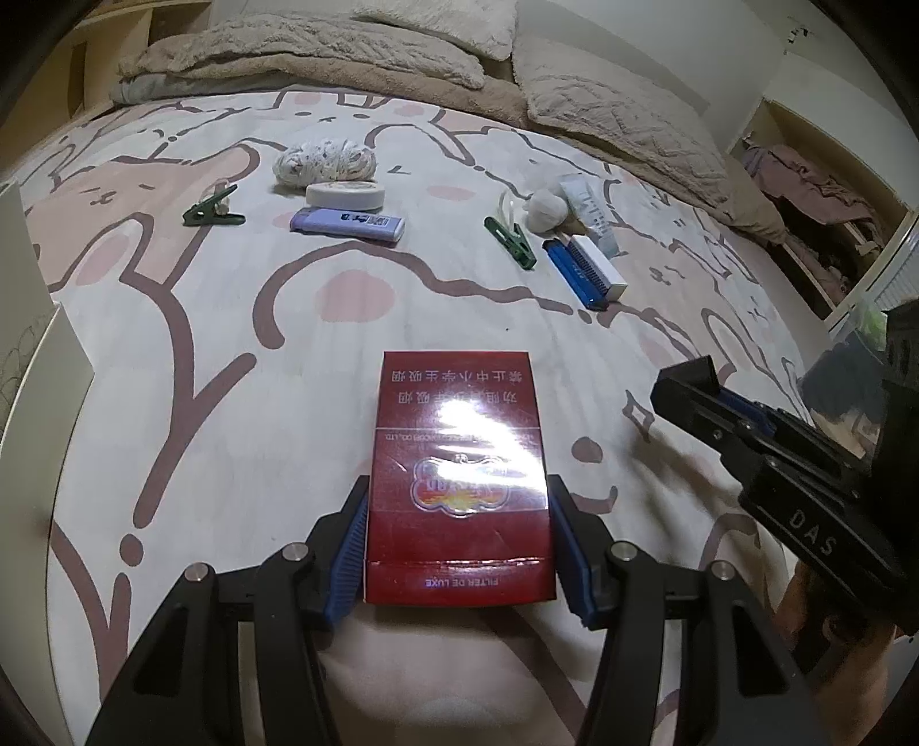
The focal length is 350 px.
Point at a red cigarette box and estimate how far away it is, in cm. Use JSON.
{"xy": [458, 521], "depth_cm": 9.8}
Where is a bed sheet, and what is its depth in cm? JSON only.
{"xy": [234, 348], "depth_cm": 14.2}
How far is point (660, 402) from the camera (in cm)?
14.0
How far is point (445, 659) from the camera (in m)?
0.096
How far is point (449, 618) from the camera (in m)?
0.105
